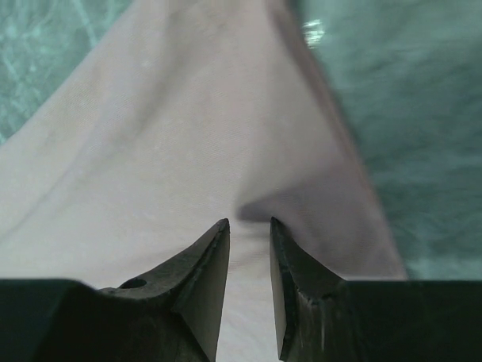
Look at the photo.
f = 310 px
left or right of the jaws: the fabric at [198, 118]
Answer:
left
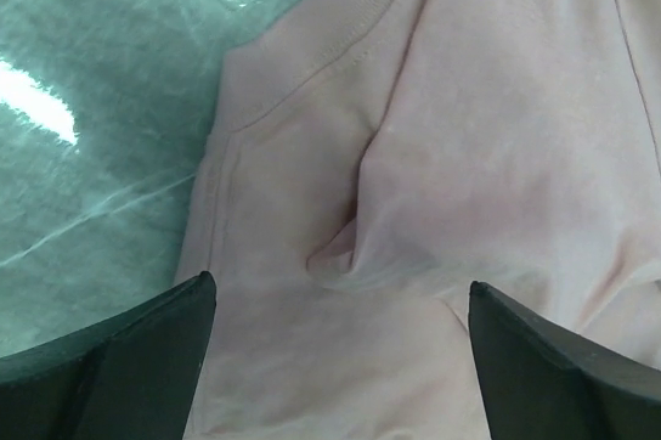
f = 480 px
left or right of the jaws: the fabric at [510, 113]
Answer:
right
